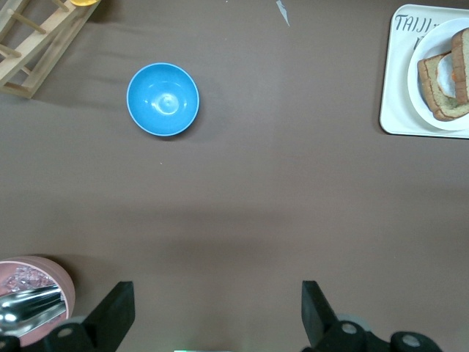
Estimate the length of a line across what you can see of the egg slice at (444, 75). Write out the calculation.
Real size ≈ 8.0 cm
Endpoints: (443, 56), (447, 96)
Size in the image = √((447 - 443)² + (96 - 56)²) = 40 px
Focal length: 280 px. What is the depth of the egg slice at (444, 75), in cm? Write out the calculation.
Depth = focal length × real size / size in the image = 280 × 8.0 / 40 = 56.0 cm
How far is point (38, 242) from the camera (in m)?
0.610
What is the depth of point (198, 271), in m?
0.644
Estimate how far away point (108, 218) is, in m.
0.613
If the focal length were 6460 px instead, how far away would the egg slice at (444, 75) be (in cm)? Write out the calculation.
Depth = focal length × real size / size in the image = 6460 × 8.0 / 40 = 1292.0 cm
